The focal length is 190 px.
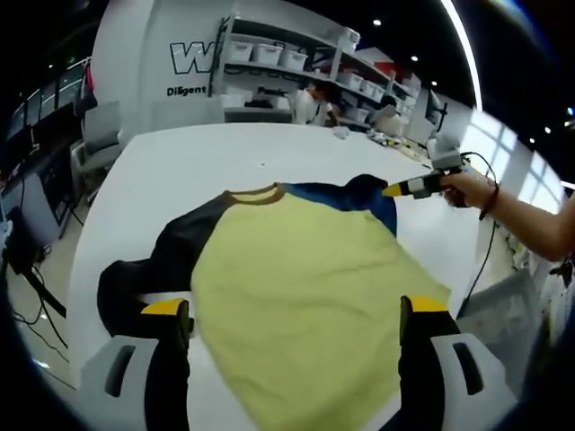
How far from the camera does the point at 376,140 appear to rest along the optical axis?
1.278 meters

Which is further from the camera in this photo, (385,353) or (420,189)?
(420,189)

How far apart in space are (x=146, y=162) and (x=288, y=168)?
43.9cm

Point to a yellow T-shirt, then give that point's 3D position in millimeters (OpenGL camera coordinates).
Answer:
[305, 269], at (19, -76, -258)

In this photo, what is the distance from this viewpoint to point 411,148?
1549mm

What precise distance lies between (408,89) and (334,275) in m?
5.276

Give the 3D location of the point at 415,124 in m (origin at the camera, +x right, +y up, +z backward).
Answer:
(3.311, 2.436, -3.902)

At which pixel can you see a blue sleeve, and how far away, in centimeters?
(359, 193), 41.3 centimeters

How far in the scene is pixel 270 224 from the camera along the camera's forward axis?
0.320 meters

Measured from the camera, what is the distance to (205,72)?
1716 mm

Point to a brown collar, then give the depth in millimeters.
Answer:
[257,195], 383 millimeters

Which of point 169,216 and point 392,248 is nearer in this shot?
point 169,216

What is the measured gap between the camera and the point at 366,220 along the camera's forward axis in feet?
1.247

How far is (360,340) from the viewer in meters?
0.181

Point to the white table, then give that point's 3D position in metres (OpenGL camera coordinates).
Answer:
(180, 171), at (-0.290, 0.114, -0.424)

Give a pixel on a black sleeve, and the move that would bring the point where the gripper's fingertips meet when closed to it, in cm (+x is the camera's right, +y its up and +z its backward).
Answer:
(149, 269), offset (-17.7, -1.8, -5.9)

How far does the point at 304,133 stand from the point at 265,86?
2.018m

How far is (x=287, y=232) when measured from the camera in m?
0.313

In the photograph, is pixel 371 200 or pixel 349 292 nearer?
pixel 349 292

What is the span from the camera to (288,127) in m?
1.009

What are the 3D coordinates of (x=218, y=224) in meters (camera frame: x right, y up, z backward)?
(-0.120, -0.015, -0.295)

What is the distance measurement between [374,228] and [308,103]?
1.566 metres
